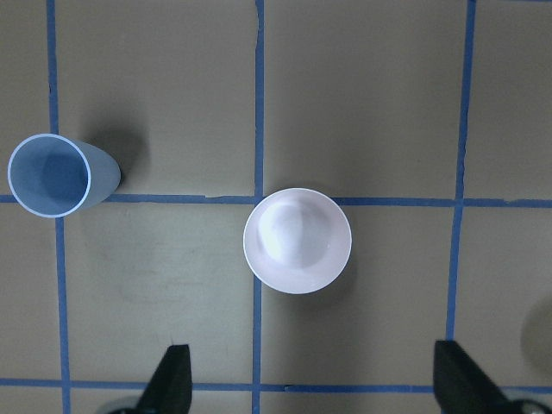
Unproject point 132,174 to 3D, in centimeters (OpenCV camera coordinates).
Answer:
(-17.2, -4.0, 47.2)

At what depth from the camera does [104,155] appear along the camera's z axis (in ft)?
1.427

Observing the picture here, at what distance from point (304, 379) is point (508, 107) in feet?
1.336

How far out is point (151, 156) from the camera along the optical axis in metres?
0.470

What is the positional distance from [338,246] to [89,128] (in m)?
0.320

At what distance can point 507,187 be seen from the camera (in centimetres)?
47.3

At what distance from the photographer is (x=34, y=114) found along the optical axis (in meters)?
0.464

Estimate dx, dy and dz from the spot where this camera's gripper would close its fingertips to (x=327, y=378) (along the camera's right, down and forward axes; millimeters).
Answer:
(49, 155, 340)

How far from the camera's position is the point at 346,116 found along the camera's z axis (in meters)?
0.464

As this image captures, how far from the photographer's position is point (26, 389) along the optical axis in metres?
0.502

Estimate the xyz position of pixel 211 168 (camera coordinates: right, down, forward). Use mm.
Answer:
(-78, -47, 471)

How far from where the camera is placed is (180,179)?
1.550 feet

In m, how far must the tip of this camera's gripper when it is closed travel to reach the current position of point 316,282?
0.295

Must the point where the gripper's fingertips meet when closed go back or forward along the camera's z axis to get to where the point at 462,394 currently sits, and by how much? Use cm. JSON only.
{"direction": "back", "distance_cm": 3.8}

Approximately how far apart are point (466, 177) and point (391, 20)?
0.201 metres

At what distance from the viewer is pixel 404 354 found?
496 millimetres

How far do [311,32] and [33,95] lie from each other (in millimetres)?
329

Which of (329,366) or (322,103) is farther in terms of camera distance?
(329,366)

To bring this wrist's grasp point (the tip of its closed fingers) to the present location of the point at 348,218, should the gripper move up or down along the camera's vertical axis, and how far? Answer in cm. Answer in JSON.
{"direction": "up", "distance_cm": 4.6}

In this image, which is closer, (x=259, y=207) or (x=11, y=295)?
(x=259, y=207)

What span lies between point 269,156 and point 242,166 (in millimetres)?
34

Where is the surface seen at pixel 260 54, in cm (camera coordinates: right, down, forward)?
(-2.1, -17.6, 45.6)

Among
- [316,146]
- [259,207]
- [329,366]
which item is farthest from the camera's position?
[329,366]

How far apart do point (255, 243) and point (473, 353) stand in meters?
0.305

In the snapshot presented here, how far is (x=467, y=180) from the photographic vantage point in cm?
47.2

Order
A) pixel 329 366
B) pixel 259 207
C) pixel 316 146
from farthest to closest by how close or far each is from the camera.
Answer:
pixel 329 366, pixel 316 146, pixel 259 207
